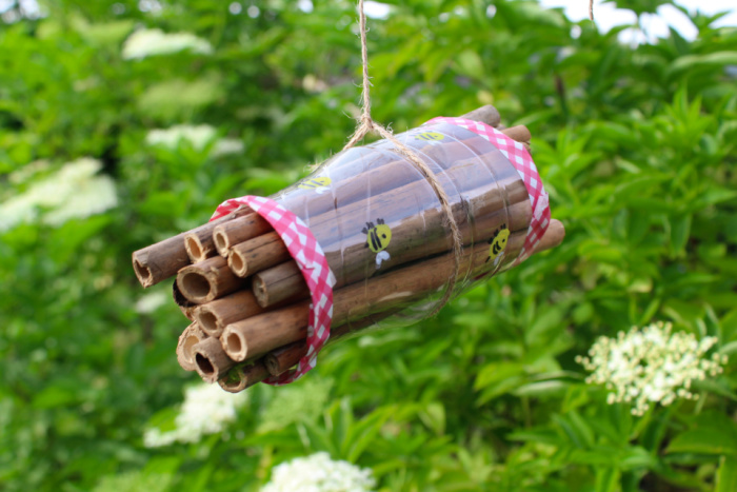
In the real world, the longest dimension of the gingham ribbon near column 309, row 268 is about 82 millimetres.
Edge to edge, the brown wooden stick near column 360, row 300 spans 17 millimetres.
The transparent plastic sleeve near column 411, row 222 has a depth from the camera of 429 millimetres.
